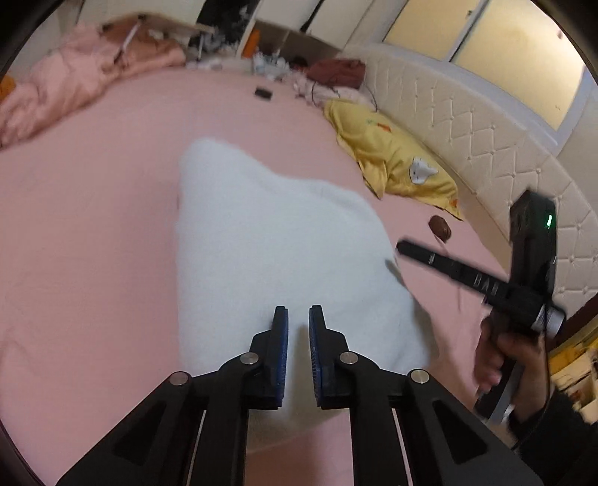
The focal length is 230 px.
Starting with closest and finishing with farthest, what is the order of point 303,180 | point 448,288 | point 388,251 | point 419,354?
point 419,354
point 388,251
point 303,180
point 448,288

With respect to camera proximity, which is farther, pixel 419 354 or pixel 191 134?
pixel 191 134

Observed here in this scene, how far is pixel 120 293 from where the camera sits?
161mm

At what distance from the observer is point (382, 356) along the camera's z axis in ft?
0.52

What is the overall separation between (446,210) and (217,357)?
2.439ft

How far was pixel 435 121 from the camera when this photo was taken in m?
0.71

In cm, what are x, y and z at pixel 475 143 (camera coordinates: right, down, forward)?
(64.6, -40.5, 58.2)

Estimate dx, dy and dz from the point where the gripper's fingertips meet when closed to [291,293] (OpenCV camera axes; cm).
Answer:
(-0.5, -0.8, 2.8)

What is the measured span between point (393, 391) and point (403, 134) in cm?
92.6

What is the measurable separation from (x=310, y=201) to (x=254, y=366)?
0.21m

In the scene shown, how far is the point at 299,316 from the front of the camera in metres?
0.15

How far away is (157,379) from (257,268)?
121 millimetres

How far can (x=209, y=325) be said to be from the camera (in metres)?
0.12

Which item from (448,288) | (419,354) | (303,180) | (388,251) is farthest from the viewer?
(448,288)

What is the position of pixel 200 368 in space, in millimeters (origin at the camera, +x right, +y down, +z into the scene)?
(-56, 65, 112)

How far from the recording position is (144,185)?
0.25 m

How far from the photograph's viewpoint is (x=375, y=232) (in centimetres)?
25.8

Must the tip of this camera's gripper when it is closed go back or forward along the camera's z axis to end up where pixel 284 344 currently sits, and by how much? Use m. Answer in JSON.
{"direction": "back", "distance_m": 0.038}

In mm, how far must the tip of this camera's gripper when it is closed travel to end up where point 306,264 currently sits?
62

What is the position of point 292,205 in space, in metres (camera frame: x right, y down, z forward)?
(-0.006, -0.051, 0.236)

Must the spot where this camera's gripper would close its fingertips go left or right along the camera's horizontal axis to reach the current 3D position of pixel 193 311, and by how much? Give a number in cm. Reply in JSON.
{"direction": "left", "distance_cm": 6.4}

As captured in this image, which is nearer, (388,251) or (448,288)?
(388,251)

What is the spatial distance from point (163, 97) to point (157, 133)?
275 millimetres

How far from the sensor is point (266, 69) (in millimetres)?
1114

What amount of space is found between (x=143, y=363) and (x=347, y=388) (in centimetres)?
16.1

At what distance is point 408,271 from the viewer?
35.3 centimetres

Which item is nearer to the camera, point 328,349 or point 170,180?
point 328,349
